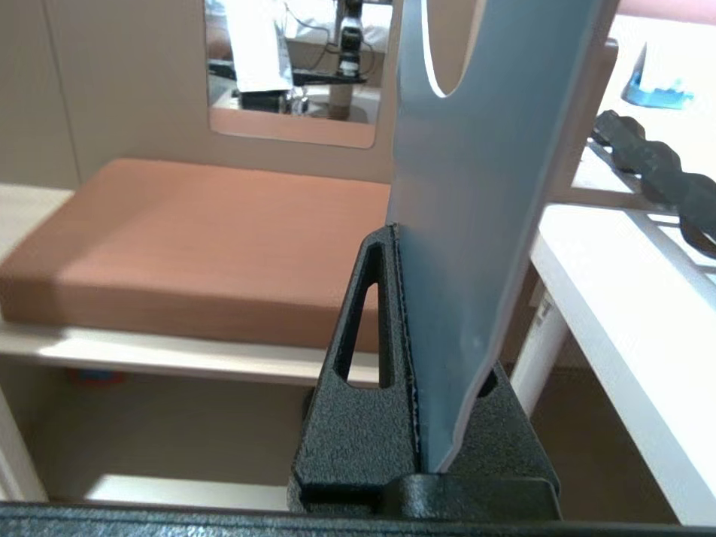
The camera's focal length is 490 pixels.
The photo places the spot at pixel (x=245, y=39) at a depth of 89.8 cm.
In this image, the depth of the spot at pixel (x=271, y=496) is roughly 87.3 cm.
Measured from the camera, the spot at pixel (x=287, y=50) is 91.2 cm away.
The estimated depth of the spot at pixel (x=661, y=117) from the camera is 81.4 cm.
In camera coordinates, the spot at pixel (x=80, y=297) has a depth of 65.1 cm.
From the lens, the spot at pixel (x=264, y=378) is about 66.5 cm away.
